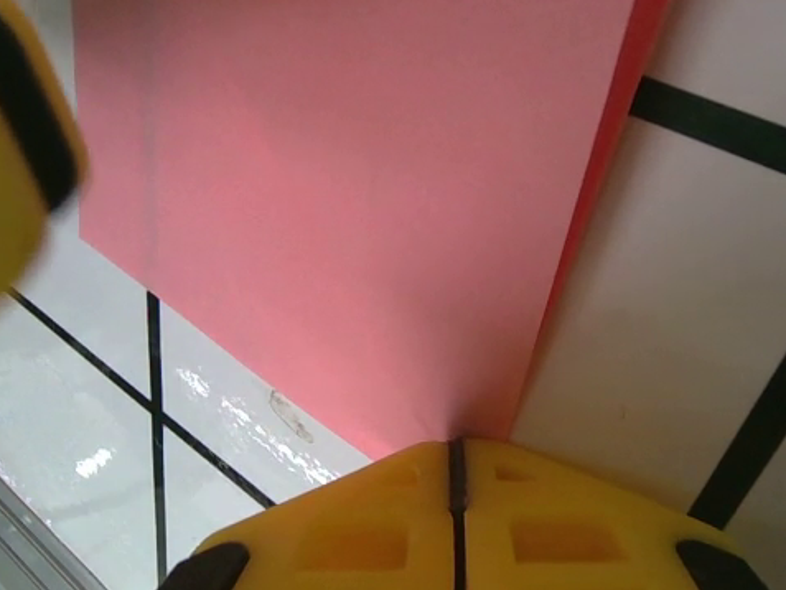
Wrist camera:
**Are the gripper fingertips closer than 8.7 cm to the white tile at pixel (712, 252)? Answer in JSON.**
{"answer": true}

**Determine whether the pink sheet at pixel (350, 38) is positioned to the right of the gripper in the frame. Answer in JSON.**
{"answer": false}

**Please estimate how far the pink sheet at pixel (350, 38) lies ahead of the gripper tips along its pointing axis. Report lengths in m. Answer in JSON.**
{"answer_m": 0.013}

